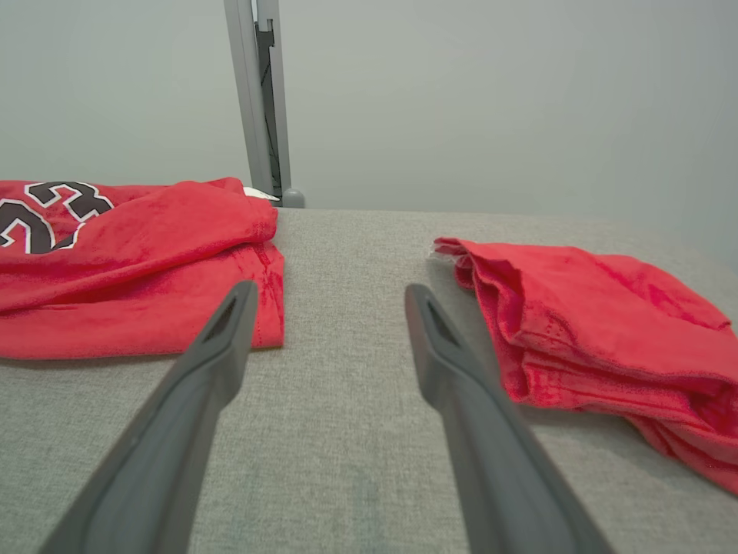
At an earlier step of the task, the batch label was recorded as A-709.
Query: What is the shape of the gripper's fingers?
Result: The fingers are long and narrow, with rounded tips.
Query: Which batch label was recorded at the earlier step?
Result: The recorded batch label was A-709.
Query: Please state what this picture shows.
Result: The picture shows two red fabric items lying on a grey surface, with two grey gripper fingers extending into view from the bottom edge.
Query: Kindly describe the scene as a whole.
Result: A grey, textured surface holds a folded piece of red fabric on the left, bearing black markings outlined in white, and a crumpled piece of red fabric on the right. Two grey gripper fingers reach forward between them. A pale grey panel and metallic uprights stand in the background.
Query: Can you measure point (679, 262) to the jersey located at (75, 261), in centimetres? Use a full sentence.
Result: Point (679, 262) and the jersey located at (75, 261) are 47 centimetres apart.
